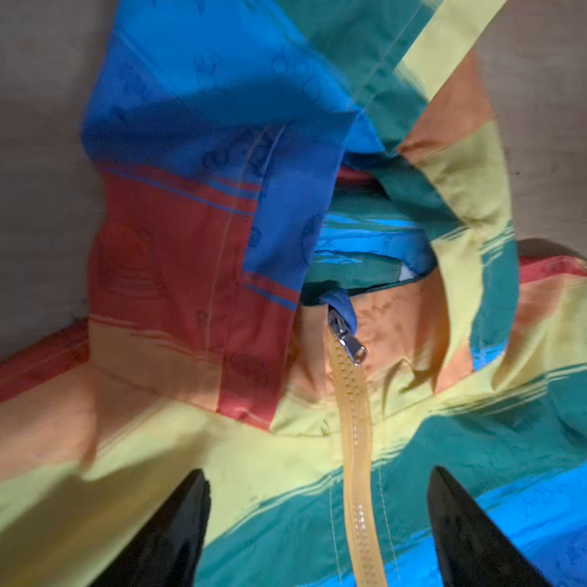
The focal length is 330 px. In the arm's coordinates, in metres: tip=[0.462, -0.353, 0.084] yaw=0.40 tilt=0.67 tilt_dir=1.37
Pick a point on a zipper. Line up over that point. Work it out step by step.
Zipper: pixel (346, 351)
Spot straight below the gripper: (262, 432)
Error right in the image: about 0.043 m
Error up in the image: about 0.030 m
Image right, in the arm's axes = (cos(yaw), sin(yaw)) = (cos(0.40), sin(0.40)) = (0.921, 0.389)
Image up, in the arm's axes = (-sin(yaw), cos(yaw)) = (-0.389, 0.921)
Move = error right * image right + error up * image up = 0.043 * (0.921, 0.389) + 0.030 * (-0.389, 0.921) = (0.028, 0.044) m
New position = tip + move = (0.462, -0.353) + (0.028, 0.044) = (0.490, -0.309) m
Distance to move = sqrt(0.028^2 + 0.044^2) = 0.052 m
Lined up to begin with (within 0.02 m)? 0.052 >= 0.02, so no
